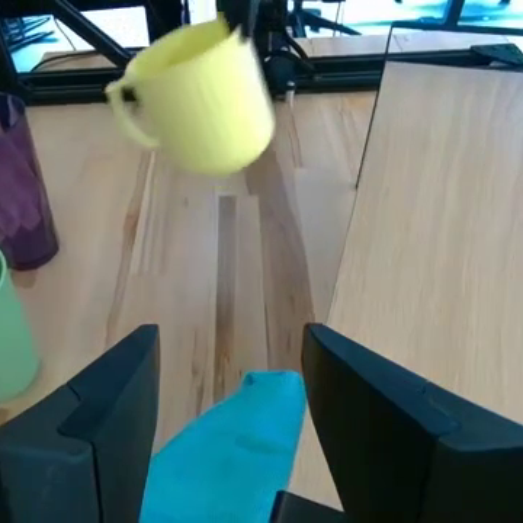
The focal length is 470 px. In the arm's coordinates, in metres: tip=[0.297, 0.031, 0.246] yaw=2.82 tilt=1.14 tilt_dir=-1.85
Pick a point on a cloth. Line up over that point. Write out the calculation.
Cloth: pixel (225, 435)
Going straight down, the gripper lands at: (242, 503)
Gap right in the image: about -0.007 m
Gap up in the image: about 0.078 m
Image right, in the arm's axes = (cos(yaw), sin(yaw)) = (cos(2.82), sin(2.82)) = (-0.949, 0.316)
Image up, in the arm's axes = (-sin(yaw), cos(yaw)) = (-0.316, -0.949)
Move = gap right * image right + gap up * image up = -0.007 * (-0.949, 0.316) + 0.078 * (-0.316, -0.949) = (-0.018, -0.076) m
New position = tip + move = (0.297, 0.031) + (-0.018, -0.076) = (0.279, -0.045) m
Length of the move = sqrt((-0.018)^2 + (-0.076)^2) = 0.078 m
Lined up before moving (within 0.02 m)? 0.078 >= 0.02, so no
